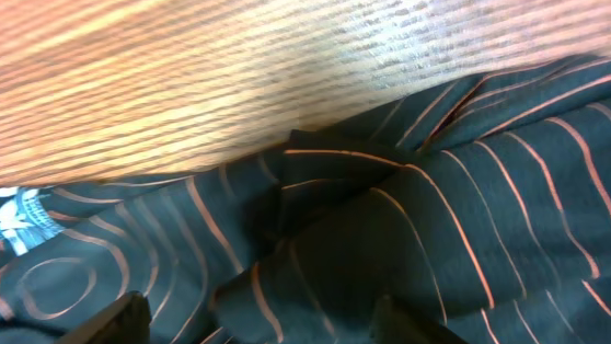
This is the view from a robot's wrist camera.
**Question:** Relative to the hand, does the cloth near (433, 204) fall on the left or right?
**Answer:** Right

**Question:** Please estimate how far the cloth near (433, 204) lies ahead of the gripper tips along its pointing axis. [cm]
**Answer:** 1.1 centimeters

